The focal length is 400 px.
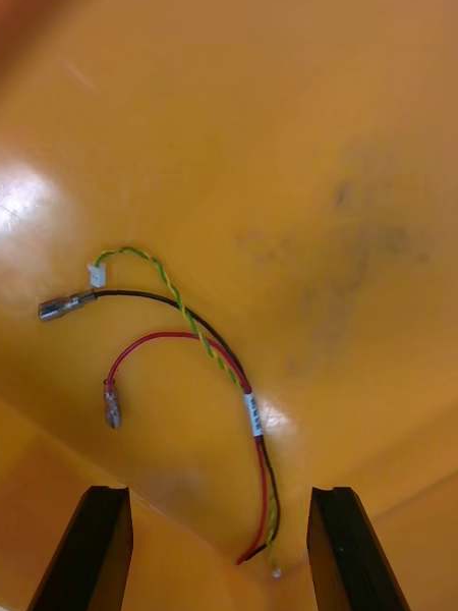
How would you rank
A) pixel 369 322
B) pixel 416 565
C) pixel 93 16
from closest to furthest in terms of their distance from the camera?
1. pixel 93 16
2. pixel 369 322
3. pixel 416 565

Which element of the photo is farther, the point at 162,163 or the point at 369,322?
the point at 369,322

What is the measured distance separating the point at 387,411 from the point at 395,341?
37 mm

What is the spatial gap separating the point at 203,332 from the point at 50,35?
111mm

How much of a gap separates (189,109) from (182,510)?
186 mm

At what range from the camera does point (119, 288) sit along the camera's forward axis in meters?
0.153

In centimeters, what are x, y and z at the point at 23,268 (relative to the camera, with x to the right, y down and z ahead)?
(-7.6, -1.4, 14.8)

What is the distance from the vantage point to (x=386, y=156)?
0.458 feet

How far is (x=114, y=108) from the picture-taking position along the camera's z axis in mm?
128

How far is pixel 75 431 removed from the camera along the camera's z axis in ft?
0.593

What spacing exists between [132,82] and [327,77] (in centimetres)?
6.2

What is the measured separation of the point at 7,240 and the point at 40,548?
0.114 metres

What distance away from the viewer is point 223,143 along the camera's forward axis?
0.134m

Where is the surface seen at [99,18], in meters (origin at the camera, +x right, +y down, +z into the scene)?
(-0.039, -0.086, 0.118)

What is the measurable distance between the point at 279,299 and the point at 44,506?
0.413ft

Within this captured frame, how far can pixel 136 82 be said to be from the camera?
125 millimetres

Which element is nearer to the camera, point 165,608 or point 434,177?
point 434,177

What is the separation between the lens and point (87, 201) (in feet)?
0.457

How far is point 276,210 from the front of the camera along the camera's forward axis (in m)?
0.145

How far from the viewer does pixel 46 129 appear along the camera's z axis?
0.424 feet

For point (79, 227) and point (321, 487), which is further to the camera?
point (321, 487)

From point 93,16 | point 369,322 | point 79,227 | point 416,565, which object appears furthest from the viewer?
point 416,565

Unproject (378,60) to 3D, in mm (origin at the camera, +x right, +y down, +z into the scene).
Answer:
(48, -78, 127)
